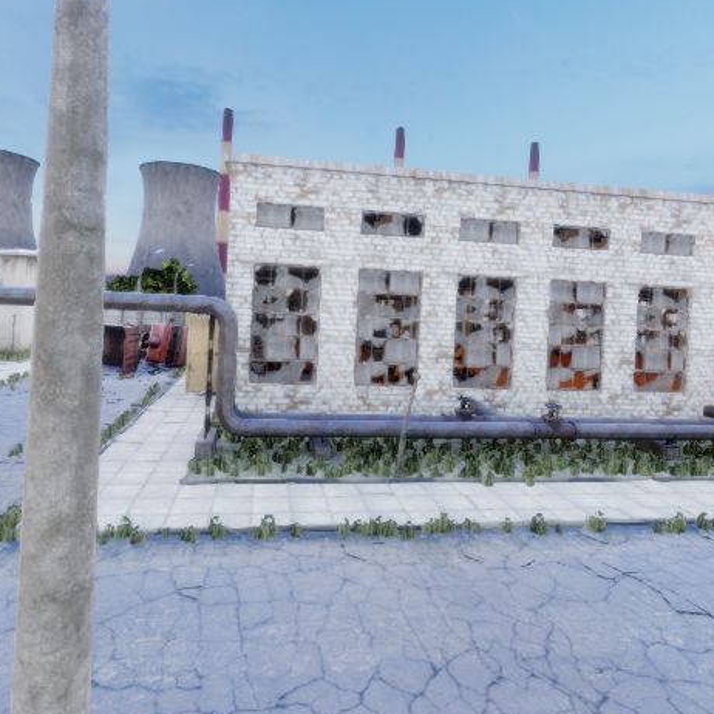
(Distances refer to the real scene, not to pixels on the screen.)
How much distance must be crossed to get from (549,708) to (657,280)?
2200 centimetres

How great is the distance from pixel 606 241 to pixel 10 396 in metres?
29.8

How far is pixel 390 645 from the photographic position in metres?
8.41

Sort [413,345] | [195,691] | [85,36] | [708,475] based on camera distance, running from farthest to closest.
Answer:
[413,345] > [708,475] > [195,691] > [85,36]

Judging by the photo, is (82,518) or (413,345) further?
(413,345)

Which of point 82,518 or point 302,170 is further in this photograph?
point 302,170

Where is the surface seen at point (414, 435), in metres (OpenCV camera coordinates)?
(1.99, 2.63, 17.83)

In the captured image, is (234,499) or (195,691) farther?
(234,499)

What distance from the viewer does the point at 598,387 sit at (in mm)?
24200

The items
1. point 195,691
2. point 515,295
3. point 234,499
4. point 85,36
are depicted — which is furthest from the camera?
point 515,295

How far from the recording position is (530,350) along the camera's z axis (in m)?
23.2

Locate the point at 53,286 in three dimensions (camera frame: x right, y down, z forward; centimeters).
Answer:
(-170, -40, 267)

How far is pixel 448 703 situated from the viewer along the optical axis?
7.34 metres

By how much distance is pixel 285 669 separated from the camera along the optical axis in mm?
7701

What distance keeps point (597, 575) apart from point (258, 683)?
7.26 meters

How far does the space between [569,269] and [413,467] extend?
42.2 feet

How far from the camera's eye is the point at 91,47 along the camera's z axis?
260 cm

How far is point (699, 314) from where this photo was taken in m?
24.6

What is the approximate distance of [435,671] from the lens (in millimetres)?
7925

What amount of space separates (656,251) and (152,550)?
4137 centimetres

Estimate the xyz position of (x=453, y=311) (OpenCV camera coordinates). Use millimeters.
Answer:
(4290, -2143, 22256)

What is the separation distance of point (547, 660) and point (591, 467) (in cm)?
1060

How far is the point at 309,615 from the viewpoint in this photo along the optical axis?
353 inches
